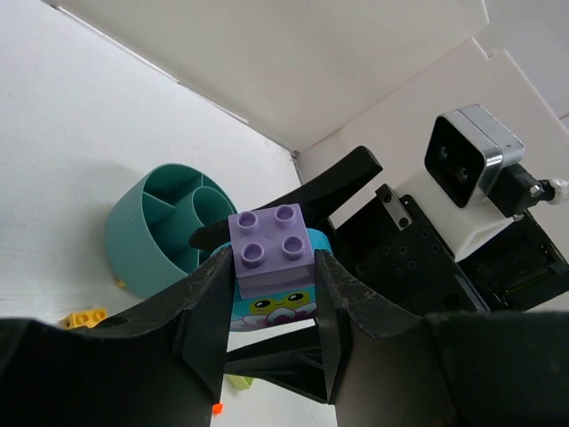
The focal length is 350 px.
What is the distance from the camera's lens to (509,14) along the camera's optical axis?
804 millimetres

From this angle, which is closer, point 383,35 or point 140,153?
point 140,153

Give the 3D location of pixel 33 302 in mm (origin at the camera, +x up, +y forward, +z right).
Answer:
(-75, 310, -228)

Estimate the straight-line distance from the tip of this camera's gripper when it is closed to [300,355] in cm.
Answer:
5.2

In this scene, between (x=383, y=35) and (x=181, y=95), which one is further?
(x=383, y=35)

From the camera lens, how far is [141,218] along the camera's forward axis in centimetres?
33.2

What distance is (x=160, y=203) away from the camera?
1.176 feet

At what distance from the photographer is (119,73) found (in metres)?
0.55

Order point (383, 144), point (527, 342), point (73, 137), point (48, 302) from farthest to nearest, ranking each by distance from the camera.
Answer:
point (383, 144) > point (73, 137) > point (48, 302) > point (527, 342)

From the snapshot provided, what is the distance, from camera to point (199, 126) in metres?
0.66

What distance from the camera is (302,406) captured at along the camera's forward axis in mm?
529

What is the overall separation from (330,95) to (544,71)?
1.797 ft

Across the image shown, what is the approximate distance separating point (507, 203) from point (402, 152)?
0.72m

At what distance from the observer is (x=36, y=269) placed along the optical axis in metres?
0.32

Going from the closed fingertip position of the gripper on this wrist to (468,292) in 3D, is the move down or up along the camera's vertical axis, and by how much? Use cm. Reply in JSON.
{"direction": "down", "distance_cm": 1.9}

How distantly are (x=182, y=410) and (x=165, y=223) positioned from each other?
0.32 m

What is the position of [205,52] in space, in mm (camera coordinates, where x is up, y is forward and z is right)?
(317, 660, -155)

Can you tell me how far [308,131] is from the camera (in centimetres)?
96.1

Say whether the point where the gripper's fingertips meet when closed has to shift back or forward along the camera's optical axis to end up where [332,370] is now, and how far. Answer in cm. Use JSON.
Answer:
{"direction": "back", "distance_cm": 6.3}

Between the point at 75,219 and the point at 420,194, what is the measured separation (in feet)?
1.16

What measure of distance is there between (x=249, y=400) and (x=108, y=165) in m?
0.35

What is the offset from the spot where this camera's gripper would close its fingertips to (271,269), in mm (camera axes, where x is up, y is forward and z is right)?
(-4, -13, 0)

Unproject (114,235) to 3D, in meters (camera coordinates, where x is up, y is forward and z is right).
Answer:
(-0.017, 0.358, -0.179)

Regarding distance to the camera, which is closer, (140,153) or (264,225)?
(264,225)

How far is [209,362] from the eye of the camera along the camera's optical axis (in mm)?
98

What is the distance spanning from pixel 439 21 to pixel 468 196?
2.425ft

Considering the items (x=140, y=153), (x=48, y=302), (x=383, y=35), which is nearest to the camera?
(x=48, y=302)
